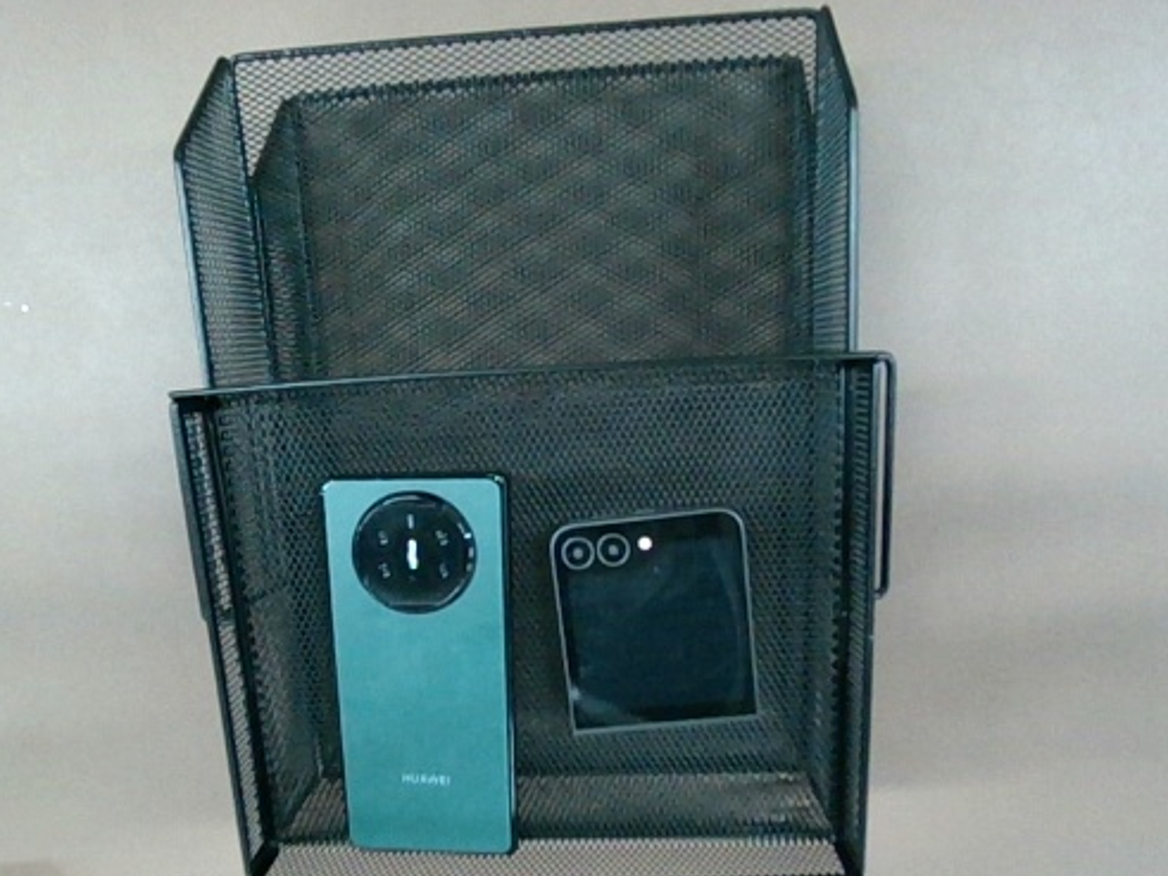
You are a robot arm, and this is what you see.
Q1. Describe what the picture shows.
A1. A green phone and a black phone lie in a black mesh tray organiser on a plain greyish surface.

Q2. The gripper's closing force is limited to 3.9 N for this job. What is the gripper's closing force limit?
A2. 3.9 N

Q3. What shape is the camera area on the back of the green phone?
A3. The camera area is round.

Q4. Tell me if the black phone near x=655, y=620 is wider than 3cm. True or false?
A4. true

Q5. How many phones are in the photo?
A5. Two phones

